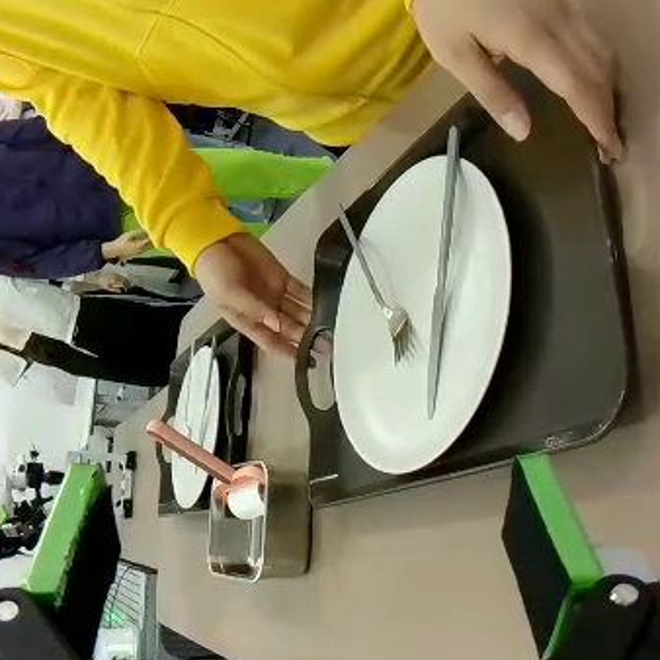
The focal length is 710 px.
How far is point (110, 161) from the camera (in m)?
0.718
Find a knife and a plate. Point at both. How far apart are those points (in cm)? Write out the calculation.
Knife: pixel (453, 137), depth: about 55.5 cm
Plate: pixel (381, 395), depth: about 60.7 cm
Gap across the image: about 22.0 cm
Depth gap = 60.7 - 55.5 = 5.2 cm
Total distance = sqrt(gap across the image^2 + depth gap^2) = sqrt(22.0^2 + 5.2^2) = 22.6 cm
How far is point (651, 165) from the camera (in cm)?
39.2
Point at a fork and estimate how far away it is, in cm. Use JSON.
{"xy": [397, 319], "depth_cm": 60.2}
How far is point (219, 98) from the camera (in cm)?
73.8
